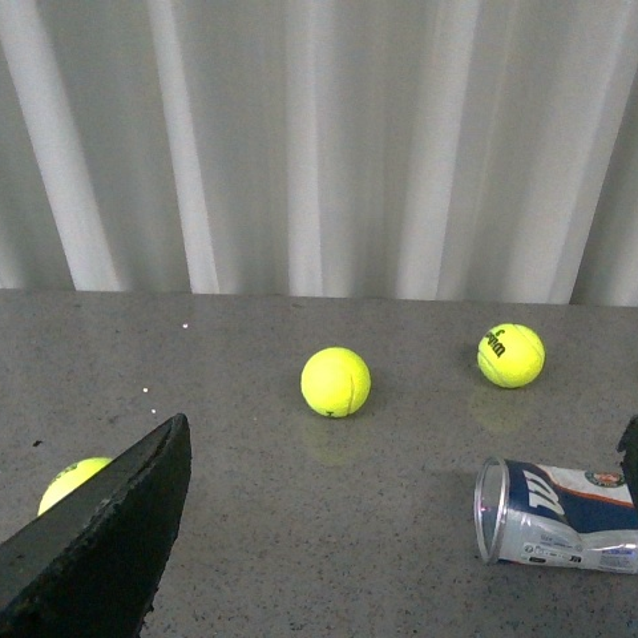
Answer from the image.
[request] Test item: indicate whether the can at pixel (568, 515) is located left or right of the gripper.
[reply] Easy: right.
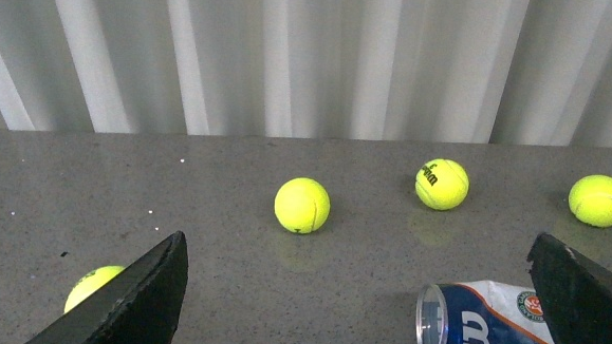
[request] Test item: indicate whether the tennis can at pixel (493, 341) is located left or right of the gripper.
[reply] Easy: right.
